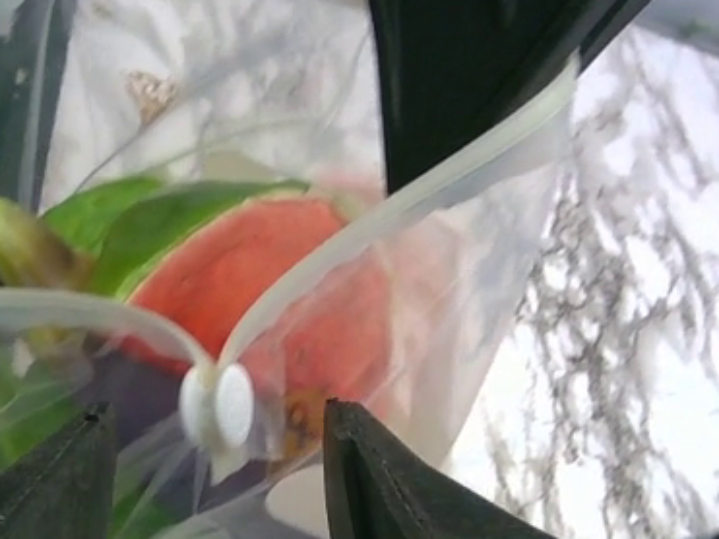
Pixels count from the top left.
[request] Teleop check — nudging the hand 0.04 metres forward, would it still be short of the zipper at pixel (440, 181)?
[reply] no
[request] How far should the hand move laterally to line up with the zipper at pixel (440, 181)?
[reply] right: 39 millimetres
